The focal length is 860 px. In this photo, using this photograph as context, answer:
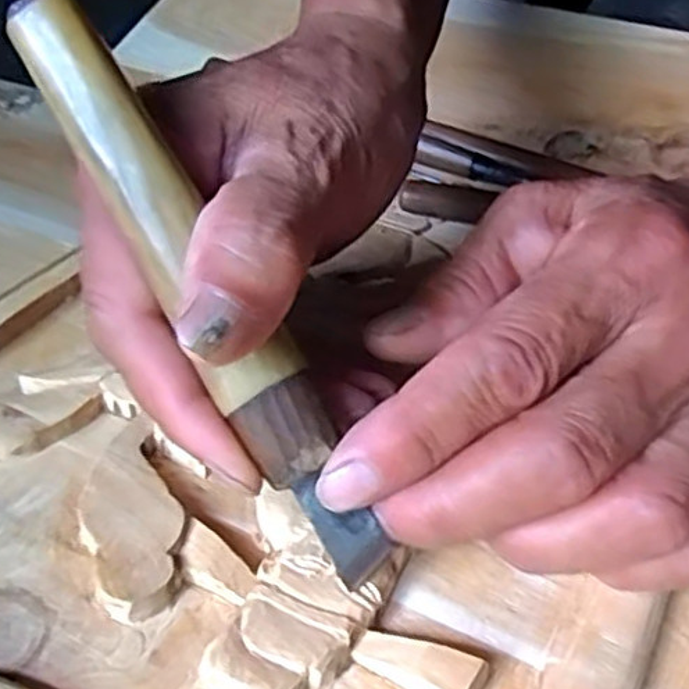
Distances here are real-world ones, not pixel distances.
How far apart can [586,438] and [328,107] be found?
0.10 m

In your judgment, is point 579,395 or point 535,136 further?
point 535,136

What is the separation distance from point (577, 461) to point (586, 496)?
0.01m

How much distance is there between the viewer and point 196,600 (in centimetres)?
21.0

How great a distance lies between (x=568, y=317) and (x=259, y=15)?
0.40 metres

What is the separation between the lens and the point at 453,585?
0.700ft

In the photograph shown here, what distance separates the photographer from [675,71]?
44.3cm

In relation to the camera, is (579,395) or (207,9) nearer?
(579,395)

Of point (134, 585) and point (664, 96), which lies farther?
point (664, 96)

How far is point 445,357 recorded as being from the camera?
0.629ft

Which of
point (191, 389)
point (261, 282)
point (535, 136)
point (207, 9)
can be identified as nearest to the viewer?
point (261, 282)

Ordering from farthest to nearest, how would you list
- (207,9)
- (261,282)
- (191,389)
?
(207,9) → (191,389) → (261,282)

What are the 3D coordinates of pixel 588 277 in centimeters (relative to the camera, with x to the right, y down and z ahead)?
(5.6, -1.6, 19.6)

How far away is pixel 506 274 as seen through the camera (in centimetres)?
22.8

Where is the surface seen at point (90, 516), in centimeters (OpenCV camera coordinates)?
(-6.5, 4.4, 22.0)

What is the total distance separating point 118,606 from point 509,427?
101 millimetres

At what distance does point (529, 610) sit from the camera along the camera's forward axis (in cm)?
20.8

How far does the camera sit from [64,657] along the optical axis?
20.0cm

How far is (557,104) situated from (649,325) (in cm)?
27.0

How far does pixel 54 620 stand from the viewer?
0.21 meters

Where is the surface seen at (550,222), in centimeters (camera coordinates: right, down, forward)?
(5.7, -3.3, 23.4)

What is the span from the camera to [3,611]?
0.685 ft

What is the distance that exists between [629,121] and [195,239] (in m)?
0.31
